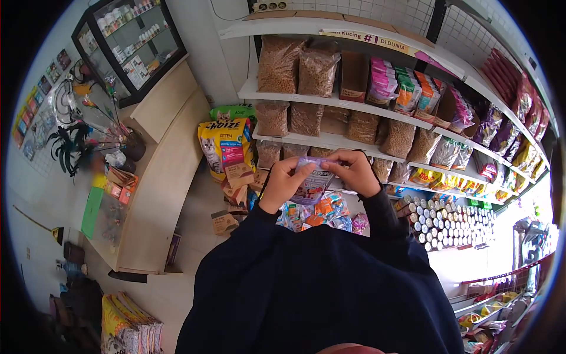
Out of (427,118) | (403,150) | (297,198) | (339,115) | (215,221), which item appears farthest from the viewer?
(215,221)

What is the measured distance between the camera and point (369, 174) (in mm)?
321

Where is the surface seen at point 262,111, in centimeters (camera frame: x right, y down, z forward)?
(-11.3, -34.2, 83.2)

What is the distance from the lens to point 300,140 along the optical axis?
923mm

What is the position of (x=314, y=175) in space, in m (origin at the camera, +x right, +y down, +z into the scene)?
(0.058, -0.015, 0.362)

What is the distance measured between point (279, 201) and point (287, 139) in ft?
2.11

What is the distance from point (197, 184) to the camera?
143.4 centimetres

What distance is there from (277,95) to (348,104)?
0.28 m

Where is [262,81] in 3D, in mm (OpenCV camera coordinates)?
(-86, -385, 615)

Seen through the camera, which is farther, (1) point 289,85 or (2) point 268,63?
(1) point 289,85

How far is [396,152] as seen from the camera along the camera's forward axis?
79.7 centimetres

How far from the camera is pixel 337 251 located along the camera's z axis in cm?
28.5

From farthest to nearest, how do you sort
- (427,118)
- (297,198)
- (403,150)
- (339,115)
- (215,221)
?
(215,221), (339,115), (403,150), (427,118), (297,198)

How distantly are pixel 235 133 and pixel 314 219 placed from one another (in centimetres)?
80.4

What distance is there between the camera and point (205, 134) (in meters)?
1.14

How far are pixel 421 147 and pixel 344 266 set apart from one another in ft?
2.65

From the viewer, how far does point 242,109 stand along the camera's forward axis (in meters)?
1.21

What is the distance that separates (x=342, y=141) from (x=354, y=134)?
0.07 meters

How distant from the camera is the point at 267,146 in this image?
104.5cm

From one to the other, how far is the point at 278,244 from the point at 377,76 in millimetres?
613

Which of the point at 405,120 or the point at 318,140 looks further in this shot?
the point at 318,140

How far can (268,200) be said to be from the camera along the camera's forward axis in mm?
347

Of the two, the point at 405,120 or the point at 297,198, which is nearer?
the point at 297,198
